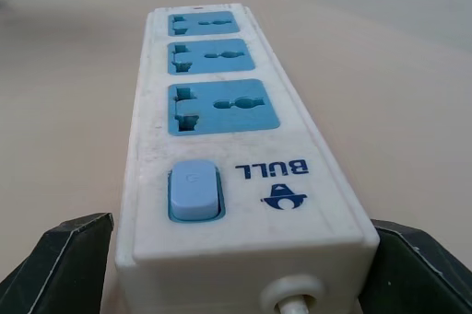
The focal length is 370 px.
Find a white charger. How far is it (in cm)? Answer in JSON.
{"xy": [245, 222], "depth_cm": 7.9}
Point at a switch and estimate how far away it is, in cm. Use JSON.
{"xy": [194, 202], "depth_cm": 7.9}
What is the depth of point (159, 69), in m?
0.134
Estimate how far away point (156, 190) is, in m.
0.087
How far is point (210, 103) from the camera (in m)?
0.114
